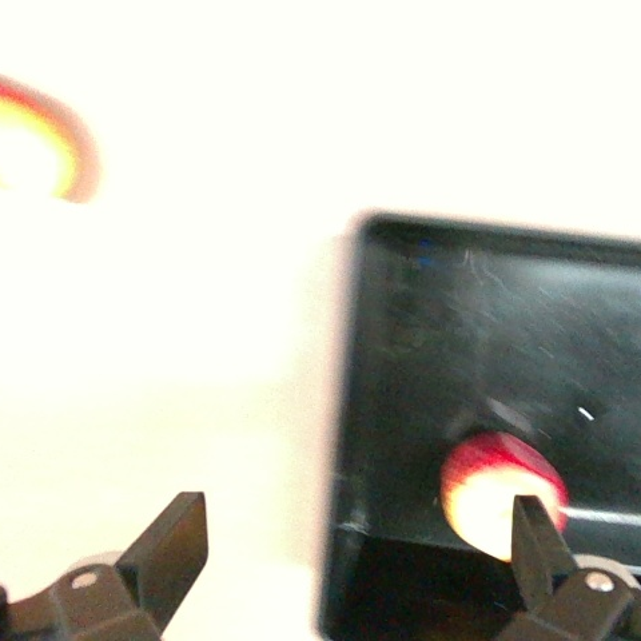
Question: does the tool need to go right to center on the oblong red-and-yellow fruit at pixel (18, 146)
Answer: No

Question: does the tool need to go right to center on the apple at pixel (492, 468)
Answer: Yes

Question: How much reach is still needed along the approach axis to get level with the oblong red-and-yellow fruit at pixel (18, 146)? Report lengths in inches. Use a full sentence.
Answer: The forward distance from the fingertips along the approach axis to the oblong red-and-yellow fruit at pixel (18, 146) is 6.4 inches.

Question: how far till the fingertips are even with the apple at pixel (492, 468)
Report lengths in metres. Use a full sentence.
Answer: The along-axis distance from the fingertips to the apple at pixel (492, 468) works out to 0.137 metres.

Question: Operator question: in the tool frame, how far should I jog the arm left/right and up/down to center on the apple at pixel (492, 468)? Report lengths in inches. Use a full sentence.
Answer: It's 2.7 inches to the right and 1.3 inches down in the gripper's frame.

